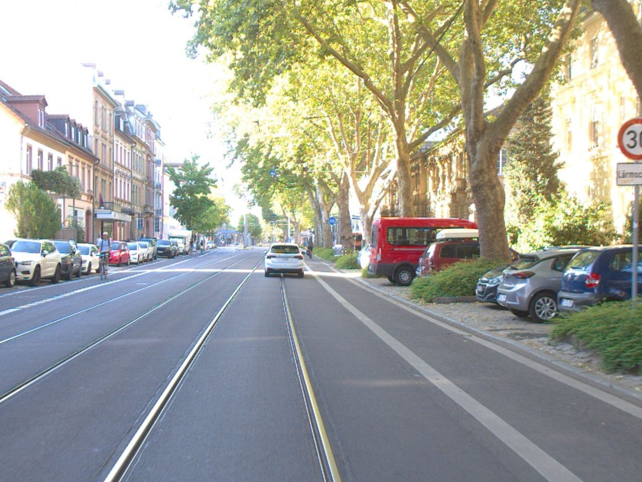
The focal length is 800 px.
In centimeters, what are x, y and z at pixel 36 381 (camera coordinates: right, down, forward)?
(-313, 147, 869)

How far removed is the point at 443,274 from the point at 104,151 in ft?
197

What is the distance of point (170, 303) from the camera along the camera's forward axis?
777 inches

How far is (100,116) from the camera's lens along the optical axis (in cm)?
7464

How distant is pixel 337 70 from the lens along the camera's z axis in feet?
130

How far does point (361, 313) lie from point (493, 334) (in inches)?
152

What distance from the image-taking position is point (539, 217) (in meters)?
38.2

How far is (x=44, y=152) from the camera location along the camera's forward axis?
179 ft

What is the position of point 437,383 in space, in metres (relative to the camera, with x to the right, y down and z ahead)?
(1.31, 1.53, 9.16)

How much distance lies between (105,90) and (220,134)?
1815cm

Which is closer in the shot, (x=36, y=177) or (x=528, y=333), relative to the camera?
(x=528, y=333)

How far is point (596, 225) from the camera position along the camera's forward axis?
36.9 metres

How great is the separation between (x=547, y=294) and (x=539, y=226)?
22278 millimetres

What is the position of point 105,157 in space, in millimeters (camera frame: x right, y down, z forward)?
(-21007, -7801, 77515)

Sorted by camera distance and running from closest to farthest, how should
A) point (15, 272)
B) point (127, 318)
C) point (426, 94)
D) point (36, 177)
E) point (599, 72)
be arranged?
1. point (127, 318)
2. point (15, 272)
3. point (599, 72)
4. point (426, 94)
5. point (36, 177)

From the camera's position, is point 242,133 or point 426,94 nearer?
point 426,94

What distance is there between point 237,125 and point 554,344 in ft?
179

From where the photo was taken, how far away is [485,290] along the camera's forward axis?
20.5 meters

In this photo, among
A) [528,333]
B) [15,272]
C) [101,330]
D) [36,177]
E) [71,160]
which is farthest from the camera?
[71,160]

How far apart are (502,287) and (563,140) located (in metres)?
31.5

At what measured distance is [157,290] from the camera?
24812 mm

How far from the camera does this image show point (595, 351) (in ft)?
38.4

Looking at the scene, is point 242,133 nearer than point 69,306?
No
